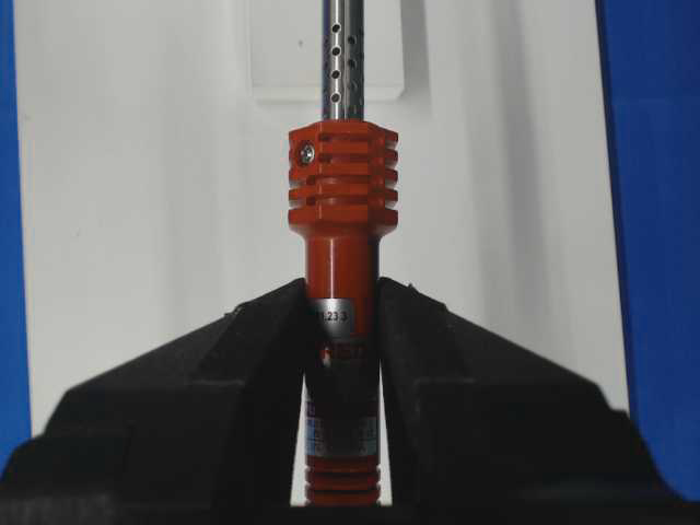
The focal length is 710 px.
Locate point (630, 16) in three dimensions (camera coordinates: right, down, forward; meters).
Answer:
(0.119, -0.107, 0.297)

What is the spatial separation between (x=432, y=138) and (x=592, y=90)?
0.229 feet

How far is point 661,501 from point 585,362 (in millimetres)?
219

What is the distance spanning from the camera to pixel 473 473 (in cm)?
7.0

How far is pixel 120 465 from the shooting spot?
0.069m

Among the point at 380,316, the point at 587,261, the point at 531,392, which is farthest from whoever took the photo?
the point at 587,261

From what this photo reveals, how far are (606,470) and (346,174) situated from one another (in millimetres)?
93

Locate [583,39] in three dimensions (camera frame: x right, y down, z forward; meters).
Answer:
(0.096, -0.094, 0.286)

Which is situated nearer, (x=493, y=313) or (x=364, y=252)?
(x=364, y=252)

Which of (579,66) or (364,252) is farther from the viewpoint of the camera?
(579,66)

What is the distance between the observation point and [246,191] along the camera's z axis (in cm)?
26.1

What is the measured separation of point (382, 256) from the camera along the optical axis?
0.266 meters

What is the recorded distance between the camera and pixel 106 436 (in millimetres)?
72

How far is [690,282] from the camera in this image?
0.294 m

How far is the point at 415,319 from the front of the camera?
116 millimetres

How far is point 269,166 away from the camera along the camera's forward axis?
0.861ft

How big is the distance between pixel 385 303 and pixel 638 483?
75 millimetres

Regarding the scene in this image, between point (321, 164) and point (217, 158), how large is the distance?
12.0 centimetres

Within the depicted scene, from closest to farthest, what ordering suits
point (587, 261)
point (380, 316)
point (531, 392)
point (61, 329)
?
point (531, 392) < point (380, 316) < point (61, 329) < point (587, 261)

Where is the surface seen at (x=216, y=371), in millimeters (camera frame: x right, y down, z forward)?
(-16, 13, 91)

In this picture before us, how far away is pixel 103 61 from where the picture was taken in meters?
0.257

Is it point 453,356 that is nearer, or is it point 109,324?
point 453,356

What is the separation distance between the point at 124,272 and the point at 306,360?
12.4 centimetres
